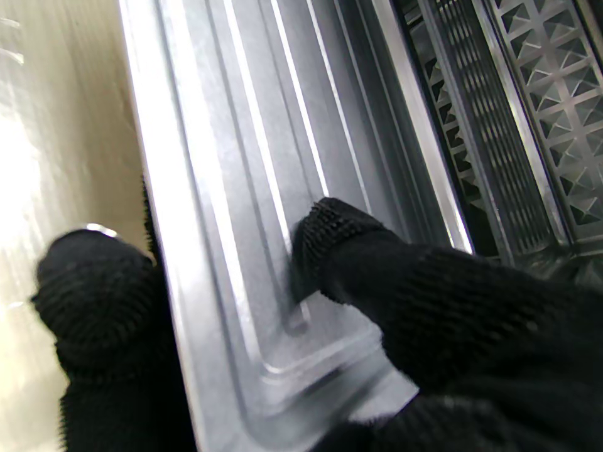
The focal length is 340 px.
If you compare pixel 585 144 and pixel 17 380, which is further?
pixel 585 144

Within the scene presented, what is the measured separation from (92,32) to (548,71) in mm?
270

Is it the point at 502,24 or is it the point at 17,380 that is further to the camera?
the point at 502,24

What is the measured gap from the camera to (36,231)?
12.3 centimetres

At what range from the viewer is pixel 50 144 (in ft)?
0.44

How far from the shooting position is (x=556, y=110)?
222 millimetres

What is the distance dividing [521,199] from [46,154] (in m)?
0.27

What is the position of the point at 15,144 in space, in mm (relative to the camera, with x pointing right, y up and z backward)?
(-101, 29, -126)

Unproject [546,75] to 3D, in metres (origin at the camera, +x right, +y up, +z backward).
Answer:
(0.168, 0.103, -0.223)

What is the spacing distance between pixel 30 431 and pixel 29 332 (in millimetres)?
30

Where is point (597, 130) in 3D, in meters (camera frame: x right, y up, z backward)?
(0.189, 0.061, -0.206)

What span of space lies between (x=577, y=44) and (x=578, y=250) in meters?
0.13

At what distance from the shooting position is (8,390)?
108mm

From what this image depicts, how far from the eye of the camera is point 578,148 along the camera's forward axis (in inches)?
8.46

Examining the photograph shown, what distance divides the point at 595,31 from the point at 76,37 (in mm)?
276

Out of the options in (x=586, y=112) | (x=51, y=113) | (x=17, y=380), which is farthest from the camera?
(x=586, y=112)

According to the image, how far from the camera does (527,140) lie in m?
0.23

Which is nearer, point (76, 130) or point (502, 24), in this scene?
point (76, 130)

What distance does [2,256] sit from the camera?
116 mm

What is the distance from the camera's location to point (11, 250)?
11.7cm

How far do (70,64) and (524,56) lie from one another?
0.27 m

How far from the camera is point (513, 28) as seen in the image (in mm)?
235

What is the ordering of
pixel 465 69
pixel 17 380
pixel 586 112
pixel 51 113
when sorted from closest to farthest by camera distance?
pixel 17 380, pixel 51 113, pixel 586 112, pixel 465 69
